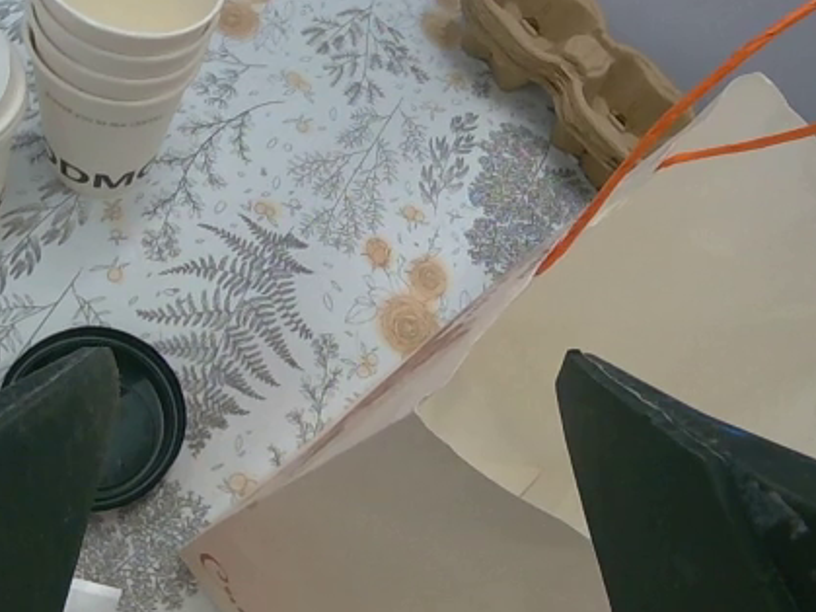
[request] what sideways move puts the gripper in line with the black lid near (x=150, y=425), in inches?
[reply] Left: 4.0 in
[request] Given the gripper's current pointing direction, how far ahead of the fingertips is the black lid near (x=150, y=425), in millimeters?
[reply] Approximately 113 mm
